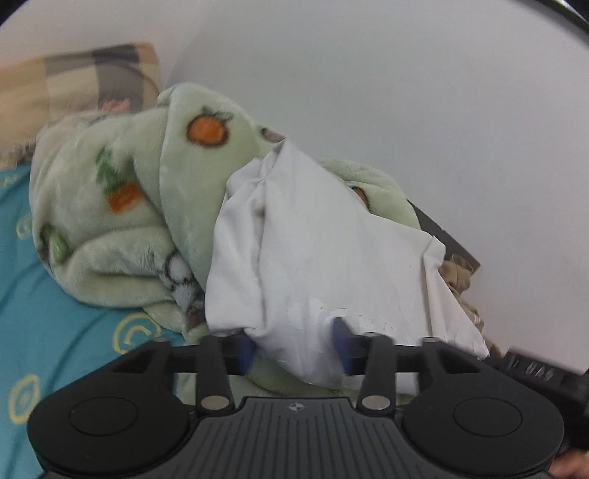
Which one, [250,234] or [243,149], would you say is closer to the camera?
[250,234]

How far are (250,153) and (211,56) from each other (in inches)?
27.57

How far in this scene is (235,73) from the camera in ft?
2.050

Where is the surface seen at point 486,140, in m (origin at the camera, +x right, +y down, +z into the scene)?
(0.302, -0.187, 0.332)

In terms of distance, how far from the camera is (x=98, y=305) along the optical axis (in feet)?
0.946

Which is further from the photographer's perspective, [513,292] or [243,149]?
[513,292]

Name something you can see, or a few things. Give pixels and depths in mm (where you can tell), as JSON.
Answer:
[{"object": "pale green fleece blanket", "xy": [110, 221], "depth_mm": 259}, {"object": "crumpled white cotton garment", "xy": [317, 258]}, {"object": "teal bed sheet", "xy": [55, 317]}, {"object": "beige-and-grey checked pillow", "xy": [74, 81]}]

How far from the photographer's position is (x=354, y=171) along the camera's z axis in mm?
383

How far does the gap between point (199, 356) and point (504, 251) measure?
0.459m

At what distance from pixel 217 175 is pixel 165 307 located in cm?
16.5

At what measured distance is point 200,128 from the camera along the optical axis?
0.248 meters

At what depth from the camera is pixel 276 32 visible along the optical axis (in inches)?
20.15

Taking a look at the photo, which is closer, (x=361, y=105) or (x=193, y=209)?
(x=193, y=209)

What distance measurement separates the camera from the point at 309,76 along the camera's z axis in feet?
1.623

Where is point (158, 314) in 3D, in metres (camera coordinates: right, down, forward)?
(-0.169, 0.069, 0.302)

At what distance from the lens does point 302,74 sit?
50.4cm

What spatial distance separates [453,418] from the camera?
0.161 feet

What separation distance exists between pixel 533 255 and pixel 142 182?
54.0cm
